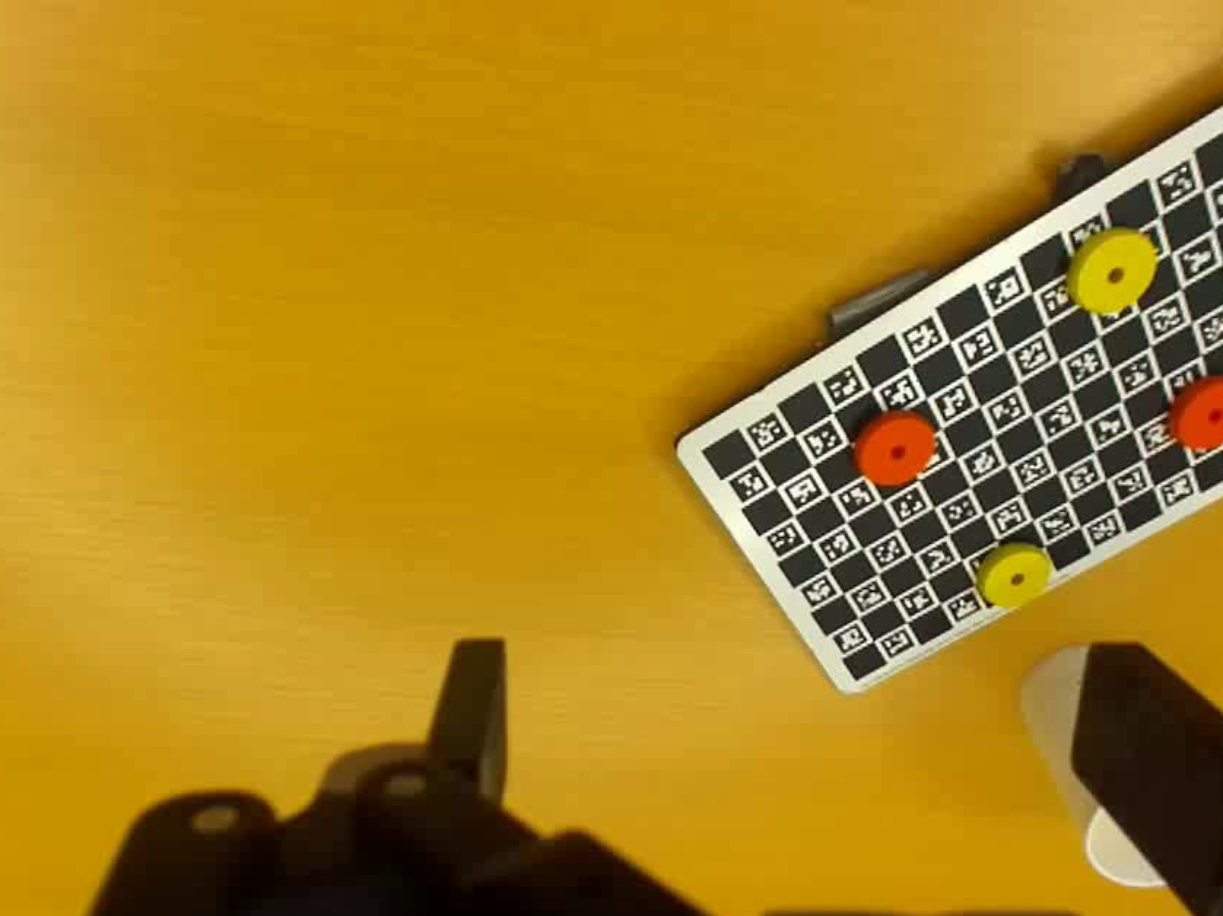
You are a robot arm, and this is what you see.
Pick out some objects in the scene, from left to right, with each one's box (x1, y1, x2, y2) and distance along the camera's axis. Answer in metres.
1. red disc: [855, 411, 935, 487]; 0.501 m
2. yellow disc: [976, 543, 1052, 607]; 0.551 m
3. yellow disc: [1067, 228, 1157, 315]; 0.462 m

